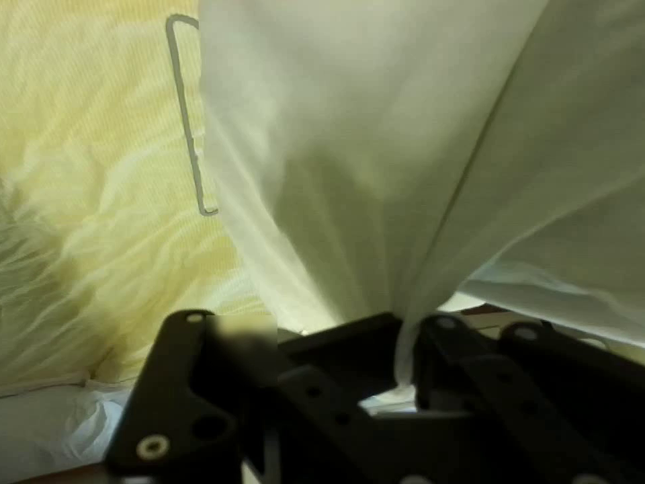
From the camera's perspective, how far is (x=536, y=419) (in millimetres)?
87

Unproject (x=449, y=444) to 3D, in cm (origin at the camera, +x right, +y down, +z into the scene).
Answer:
(2.3, 3.6, 8.9)

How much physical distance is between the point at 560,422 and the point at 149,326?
1376 mm

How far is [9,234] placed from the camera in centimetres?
104.5

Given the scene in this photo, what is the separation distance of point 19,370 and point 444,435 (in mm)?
1604

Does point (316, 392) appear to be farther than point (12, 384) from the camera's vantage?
No

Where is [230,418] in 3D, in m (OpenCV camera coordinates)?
(-0.017, 0.033, 0.091)

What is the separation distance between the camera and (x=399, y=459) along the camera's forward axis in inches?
2.96

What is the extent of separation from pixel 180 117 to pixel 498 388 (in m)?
0.892

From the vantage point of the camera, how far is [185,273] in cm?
120.8

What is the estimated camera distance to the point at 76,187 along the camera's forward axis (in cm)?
97.9

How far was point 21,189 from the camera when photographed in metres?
0.964

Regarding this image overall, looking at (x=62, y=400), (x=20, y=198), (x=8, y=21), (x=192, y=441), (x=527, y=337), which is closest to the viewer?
(x=192, y=441)

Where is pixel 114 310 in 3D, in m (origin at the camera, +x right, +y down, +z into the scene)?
(-0.548, 0.180, 1.273)

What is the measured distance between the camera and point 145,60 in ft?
2.651

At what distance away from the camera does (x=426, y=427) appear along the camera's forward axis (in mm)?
88

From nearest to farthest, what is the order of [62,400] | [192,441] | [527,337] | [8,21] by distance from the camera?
[192,441]
[527,337]
[8,21]
[62,400]

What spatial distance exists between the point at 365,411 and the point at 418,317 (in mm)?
49

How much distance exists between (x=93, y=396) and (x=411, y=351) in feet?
4.895

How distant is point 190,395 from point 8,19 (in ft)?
2.831

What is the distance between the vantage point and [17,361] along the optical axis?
1.351 m

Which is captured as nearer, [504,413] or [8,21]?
[504,413]

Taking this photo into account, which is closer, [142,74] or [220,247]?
[142,74]
